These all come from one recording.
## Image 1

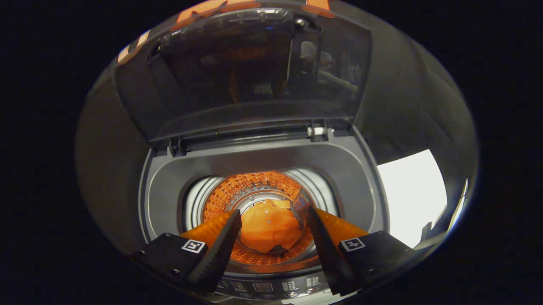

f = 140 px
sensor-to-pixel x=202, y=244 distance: 64 mm
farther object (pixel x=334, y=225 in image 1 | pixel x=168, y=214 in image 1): pixel x=168, y=214 in image 1
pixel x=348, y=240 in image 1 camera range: 68 mm
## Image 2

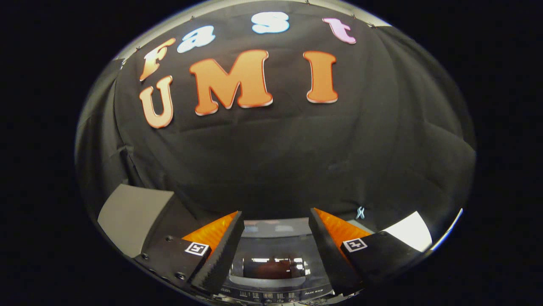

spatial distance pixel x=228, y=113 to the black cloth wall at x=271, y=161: 356 mm
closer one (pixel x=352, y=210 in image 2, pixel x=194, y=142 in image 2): pixel x=194, y=142 in image 2
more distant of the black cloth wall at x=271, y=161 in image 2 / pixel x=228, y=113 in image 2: the black cloth wall at x=271, y=161 in image 2
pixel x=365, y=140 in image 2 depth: 688 mm
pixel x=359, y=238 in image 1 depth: 67 mm
